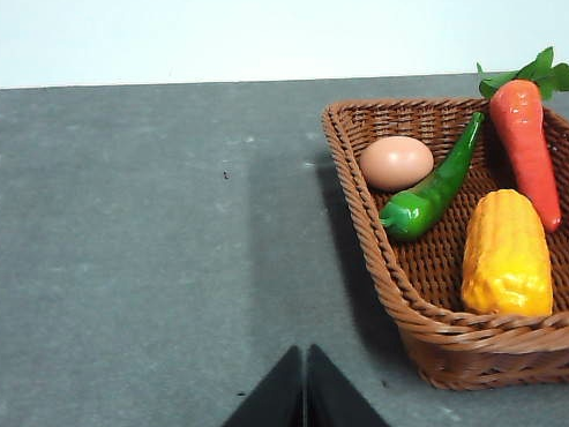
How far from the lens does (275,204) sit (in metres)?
0.443

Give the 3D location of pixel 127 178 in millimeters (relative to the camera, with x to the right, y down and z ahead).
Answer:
(-143, -32, 488)

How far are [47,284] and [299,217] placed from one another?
188mm

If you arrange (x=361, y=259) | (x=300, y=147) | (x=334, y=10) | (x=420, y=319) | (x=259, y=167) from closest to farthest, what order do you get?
(x=420, y=319) → (x=361, y=259) → (x=259, y=167) → (x=300, y=147) → (x=334, y=10)

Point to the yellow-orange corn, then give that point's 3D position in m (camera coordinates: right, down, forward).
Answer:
(507, 254), at (0.117, 0.021, 0.270)

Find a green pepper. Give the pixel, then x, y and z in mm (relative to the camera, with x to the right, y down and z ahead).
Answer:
(435, 187), at (110, -19, 377)

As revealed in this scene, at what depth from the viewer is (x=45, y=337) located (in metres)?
0.309

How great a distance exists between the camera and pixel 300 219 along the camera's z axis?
42.1 cm

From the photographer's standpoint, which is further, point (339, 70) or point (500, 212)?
point (339, 70)

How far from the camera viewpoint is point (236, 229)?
410mm

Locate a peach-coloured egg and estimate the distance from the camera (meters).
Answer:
(397, 163), 0.412 meters

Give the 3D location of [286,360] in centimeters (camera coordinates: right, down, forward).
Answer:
(0.0, 3.1, 11.1)

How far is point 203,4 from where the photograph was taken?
0.695 meters

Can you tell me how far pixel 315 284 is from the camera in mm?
349

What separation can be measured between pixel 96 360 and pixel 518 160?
0.329 m

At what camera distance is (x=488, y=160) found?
0.474 m

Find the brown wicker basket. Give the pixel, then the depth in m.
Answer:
(383, 246), 0.268 m

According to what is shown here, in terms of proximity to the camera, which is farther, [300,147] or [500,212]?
[300,147]

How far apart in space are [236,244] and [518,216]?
196 millimetres

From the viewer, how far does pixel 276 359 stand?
0.290 metres

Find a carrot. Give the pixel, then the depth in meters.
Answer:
[530,147], 0.405 meters

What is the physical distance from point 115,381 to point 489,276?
202 millimetres
